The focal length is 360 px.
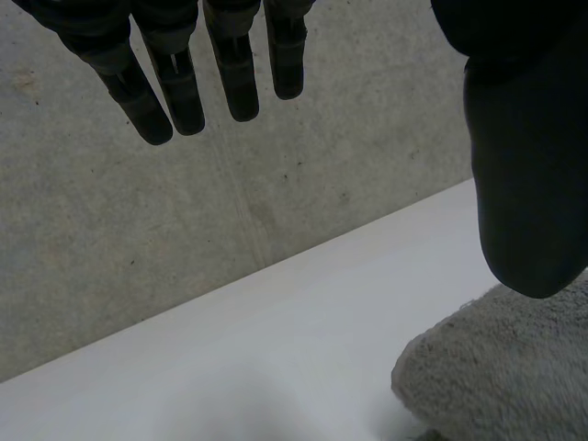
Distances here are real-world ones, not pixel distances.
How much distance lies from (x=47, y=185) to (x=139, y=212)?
0.135 metres

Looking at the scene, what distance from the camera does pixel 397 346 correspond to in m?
0.324

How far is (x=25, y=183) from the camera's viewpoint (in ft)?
1.741

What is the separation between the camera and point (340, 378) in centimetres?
30.6

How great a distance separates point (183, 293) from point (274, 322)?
0.825 feet

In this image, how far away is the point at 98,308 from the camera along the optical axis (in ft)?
1.914

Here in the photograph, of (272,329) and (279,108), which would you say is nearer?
(272,329)

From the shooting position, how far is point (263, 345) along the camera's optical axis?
0.401 meters

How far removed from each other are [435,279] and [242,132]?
420 mm

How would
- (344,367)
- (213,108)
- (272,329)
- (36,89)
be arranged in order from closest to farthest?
1. (344,367)
2. (272,329)
3. (36,89)
4. (213,108)

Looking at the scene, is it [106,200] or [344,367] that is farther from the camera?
[106,200]

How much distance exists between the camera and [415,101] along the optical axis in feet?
2.660

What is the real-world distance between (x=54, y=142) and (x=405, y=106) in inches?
26.66

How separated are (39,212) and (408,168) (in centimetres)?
70.9

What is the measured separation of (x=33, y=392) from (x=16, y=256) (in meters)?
0.198

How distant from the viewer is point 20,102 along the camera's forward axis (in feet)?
1.706

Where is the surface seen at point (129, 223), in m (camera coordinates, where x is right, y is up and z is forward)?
(-0.274, 0.000, 0.593)

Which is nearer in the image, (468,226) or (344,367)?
(344,367)

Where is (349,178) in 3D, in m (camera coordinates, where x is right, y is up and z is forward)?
(0.115, 0.094, 0.757)

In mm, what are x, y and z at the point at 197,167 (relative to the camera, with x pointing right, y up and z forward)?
(-171, 98, 630)

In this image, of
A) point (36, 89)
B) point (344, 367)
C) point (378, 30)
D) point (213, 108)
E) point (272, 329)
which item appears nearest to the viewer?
point (344, 367)

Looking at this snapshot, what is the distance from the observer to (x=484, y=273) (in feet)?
1.335

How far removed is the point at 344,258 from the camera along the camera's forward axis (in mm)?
603
